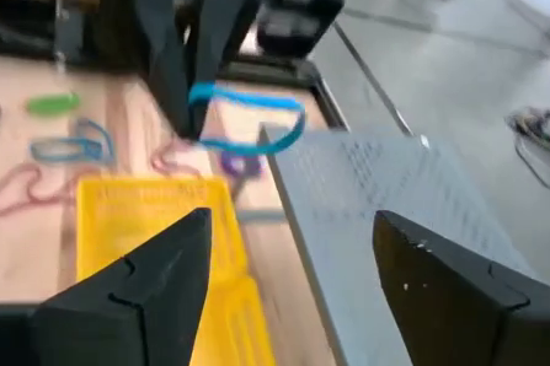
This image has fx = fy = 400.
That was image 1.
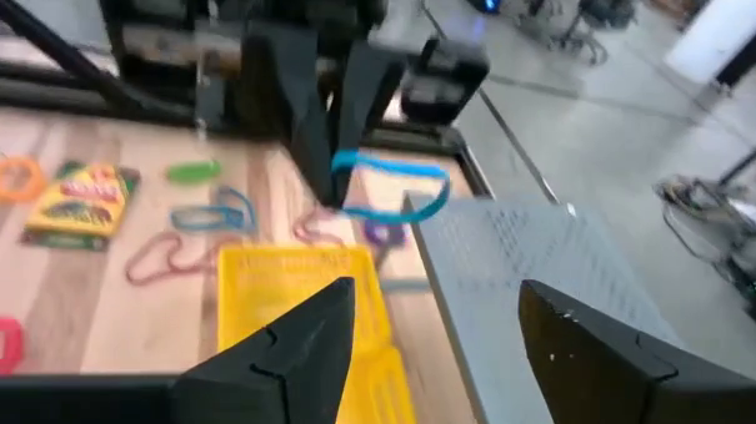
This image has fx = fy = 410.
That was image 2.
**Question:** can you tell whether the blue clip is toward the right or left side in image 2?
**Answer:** Left

